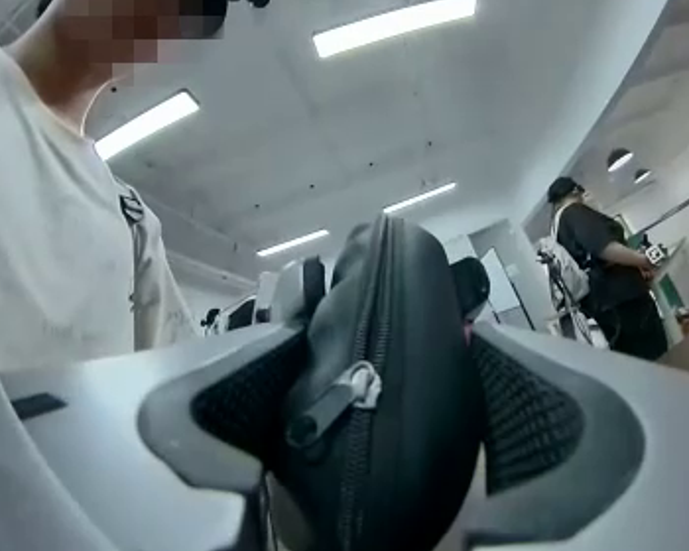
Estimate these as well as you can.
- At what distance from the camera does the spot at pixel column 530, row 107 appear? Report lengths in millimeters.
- ~2903mm
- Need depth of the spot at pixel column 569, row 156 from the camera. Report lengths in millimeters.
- ~2670mm
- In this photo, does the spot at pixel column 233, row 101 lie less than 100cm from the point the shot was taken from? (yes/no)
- no
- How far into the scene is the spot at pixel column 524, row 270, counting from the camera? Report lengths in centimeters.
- ~472.8cm
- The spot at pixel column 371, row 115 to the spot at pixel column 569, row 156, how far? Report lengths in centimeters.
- ~256.3cm
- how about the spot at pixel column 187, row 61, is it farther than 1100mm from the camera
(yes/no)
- yes
